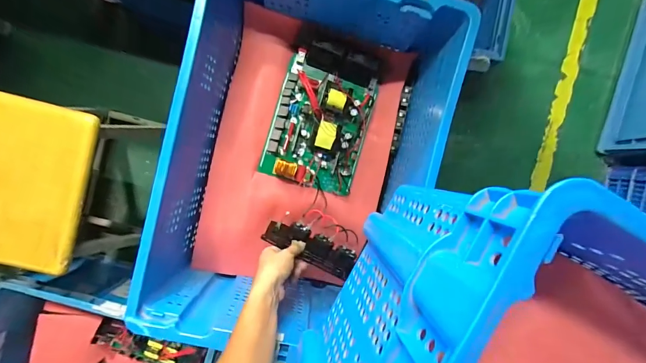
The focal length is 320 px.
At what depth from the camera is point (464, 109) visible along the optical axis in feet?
3.571

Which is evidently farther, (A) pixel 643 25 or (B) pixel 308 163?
(A) pixel 643 25

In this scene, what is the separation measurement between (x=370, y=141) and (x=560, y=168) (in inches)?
38.32

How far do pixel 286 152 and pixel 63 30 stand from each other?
130.1 cm

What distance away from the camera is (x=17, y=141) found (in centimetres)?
60.4

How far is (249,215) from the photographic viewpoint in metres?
0.632

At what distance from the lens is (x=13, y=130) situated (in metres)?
0.594

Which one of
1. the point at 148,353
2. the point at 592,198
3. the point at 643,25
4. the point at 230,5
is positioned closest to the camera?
the point at 592,198

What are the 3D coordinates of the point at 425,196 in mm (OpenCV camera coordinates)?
(119, 18, 378)

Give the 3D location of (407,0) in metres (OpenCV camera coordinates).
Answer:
(0.122, -0.259, 0.465)

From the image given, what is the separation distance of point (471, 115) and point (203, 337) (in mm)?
1006

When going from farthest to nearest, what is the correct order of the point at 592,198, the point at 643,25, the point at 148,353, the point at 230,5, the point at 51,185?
the point at 643,25
the point at 148,353
the point at 51,185
the point at 230,5
the point at 592,198

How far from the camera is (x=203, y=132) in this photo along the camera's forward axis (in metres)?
0.549

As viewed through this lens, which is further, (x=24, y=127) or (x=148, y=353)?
(x=148, y=353)

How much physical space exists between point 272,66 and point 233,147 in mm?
172

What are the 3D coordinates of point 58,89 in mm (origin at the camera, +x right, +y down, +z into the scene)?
(-1117, -390, 1368)

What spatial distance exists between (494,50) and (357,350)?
82.8 cm

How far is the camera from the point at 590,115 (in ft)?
3.707

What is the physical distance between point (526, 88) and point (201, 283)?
114.8 centimetres

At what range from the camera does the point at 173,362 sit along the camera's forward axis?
922mm

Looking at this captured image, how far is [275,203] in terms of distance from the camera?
0.638 m

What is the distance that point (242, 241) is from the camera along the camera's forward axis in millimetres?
640

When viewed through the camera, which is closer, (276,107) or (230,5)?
(230,5)
